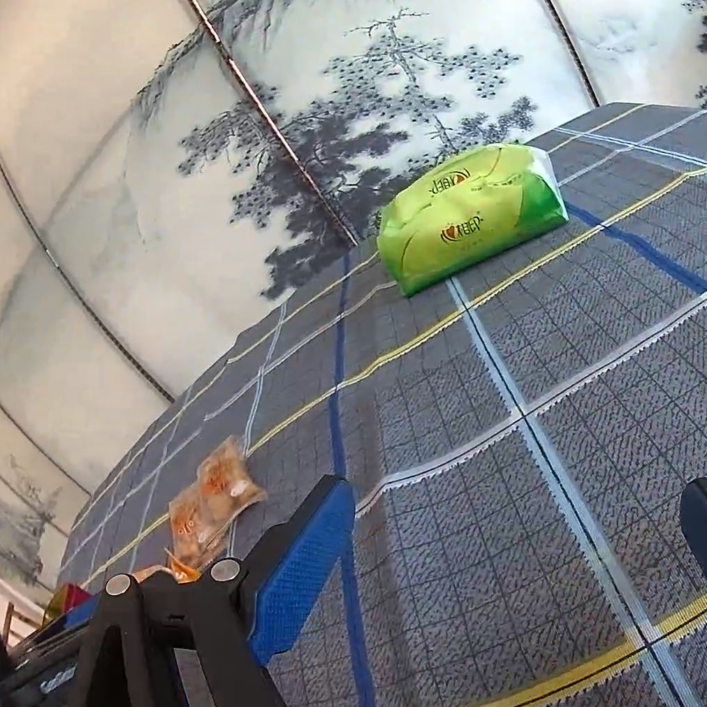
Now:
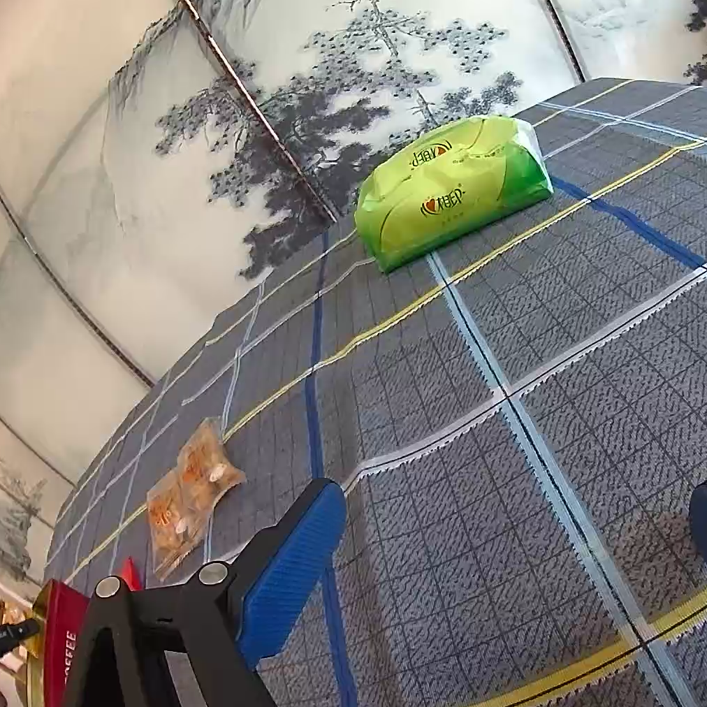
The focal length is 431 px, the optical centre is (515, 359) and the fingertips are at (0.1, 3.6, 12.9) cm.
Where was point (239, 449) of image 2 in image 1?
[262, 463]
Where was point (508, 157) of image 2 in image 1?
[525, 185]
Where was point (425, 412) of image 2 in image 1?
[446, 430]
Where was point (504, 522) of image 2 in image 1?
[520, 532]
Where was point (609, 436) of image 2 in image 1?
[619, 453]
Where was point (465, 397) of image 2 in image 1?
[484, 416]
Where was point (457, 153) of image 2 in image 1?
[476, 181]
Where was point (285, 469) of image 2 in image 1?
[308, 483]
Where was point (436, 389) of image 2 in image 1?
[456, 408]
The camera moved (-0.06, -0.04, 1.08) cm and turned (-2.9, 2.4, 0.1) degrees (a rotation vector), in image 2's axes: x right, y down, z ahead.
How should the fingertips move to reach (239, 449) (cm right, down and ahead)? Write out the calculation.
Same point in image 1: (262, 463)
Lens distortion: too large to triangulate
Depth by eye: about 24.2 cm
Right of the camera: about -18.5 cm
Down from the camera: about 6.0 cm
From the fingertips = (right, down, depth) - fingertips = (-18.5, 6.0, 24.2) - (0.1, 3.6, 12.9) = (-18.6, 2.4, 11.3) cm
Between the fingers? no
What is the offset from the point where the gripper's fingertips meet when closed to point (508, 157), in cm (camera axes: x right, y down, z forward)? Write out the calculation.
Same point in image 1: (525, 185)
Lens distortion: too large to triangulate
Depth by eye: about 25.7 cm
Right of the camera: about -0.4 cm
Down from the camera: about -13.1 cm
From the fingertips = (right, down, depth) - fingertips = (-0.4, -13.1, 25.7) - (0.1, 3.6, 12.9) = (-0.5, -16.7, 12.8) cm
Between the fingers? no
